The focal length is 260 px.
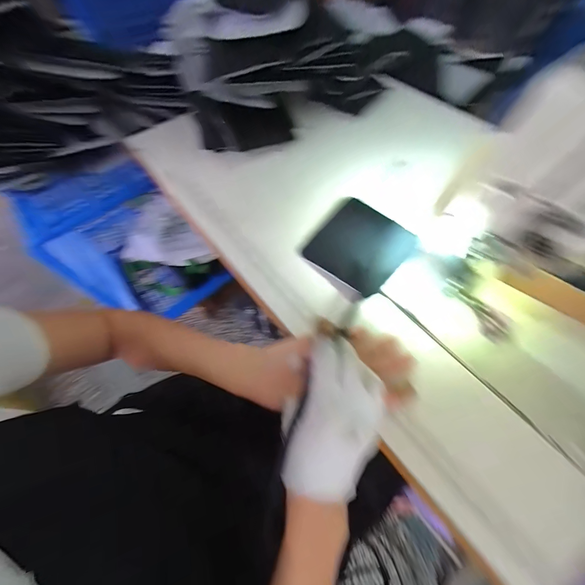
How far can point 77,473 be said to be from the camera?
305 mm

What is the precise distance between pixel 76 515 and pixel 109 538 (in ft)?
0.149

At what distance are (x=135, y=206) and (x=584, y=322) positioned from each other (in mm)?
1044

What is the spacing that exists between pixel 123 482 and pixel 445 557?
87.5 cm

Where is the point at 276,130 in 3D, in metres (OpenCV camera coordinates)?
(-0.029, -0.298, 0.487)

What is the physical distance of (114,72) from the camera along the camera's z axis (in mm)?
428

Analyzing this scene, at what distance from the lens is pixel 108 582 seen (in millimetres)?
285

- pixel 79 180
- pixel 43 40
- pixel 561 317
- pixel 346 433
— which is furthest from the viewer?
pixel 79 180

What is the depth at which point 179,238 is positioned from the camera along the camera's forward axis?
0.859m

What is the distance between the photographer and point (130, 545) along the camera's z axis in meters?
0.304

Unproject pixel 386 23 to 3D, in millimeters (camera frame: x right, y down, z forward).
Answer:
(265, -757, 746)

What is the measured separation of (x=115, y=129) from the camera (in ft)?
1.600

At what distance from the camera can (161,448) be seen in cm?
34.1

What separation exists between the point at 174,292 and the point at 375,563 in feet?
3.226

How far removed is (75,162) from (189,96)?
250 mm

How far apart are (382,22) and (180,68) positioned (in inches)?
23.67

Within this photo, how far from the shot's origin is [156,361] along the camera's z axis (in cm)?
33.6

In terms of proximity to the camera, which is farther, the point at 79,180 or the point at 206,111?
the point at 79,180

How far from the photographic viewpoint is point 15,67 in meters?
0.384

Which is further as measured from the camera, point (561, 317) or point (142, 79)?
point (142, 79)

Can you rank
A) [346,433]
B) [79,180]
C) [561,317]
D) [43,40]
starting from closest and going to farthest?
[346,433], [561,317], [43,40], [79,180]

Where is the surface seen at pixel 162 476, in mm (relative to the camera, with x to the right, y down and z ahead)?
(-165, 234, 336)

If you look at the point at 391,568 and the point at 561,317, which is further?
the point at 391,568
